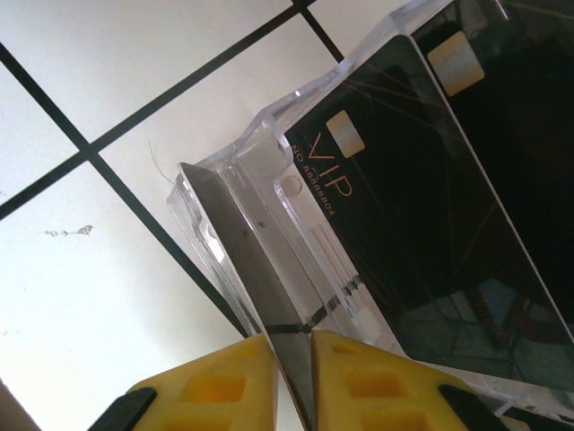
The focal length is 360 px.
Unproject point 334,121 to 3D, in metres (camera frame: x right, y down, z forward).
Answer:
(0.012, -0.025, 0.090)

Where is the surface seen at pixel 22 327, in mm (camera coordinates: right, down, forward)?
(-85, 35, 113)

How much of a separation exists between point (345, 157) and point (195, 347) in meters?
0.085

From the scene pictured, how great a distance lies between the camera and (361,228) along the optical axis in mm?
103

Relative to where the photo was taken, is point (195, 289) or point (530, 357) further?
point (195, 289)

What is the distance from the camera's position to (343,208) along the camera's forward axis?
104 millimetres

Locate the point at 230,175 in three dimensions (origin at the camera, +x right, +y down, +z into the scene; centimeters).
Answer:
(-2.1, -1.6, 13.3)

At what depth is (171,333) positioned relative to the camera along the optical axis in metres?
0.124

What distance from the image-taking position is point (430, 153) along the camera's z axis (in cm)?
7.6

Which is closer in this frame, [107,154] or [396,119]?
[396,119]

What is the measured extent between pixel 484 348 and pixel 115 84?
0.464 feet

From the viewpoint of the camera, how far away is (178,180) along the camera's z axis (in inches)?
4.93

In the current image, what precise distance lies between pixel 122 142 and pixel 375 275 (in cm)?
9.7

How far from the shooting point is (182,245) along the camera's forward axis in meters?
0.127

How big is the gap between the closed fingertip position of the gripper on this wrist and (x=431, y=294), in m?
0.040

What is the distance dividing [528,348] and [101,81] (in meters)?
0.149

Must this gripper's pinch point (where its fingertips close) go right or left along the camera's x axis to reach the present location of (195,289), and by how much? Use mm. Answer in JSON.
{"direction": "left", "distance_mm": 35}

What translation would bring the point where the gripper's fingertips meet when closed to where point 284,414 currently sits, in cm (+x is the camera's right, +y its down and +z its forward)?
(-0.3, 3.9, 3.9)

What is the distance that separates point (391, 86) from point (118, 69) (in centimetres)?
9.9

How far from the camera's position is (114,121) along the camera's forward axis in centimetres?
12.3

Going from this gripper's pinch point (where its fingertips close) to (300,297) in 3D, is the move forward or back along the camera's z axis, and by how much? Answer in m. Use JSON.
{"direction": "forward", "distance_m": 0.042}

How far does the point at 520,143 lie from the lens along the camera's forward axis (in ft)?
0.240

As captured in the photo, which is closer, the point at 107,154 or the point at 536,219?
the point at 536,219

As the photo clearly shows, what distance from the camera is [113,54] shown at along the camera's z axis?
0.124 metres
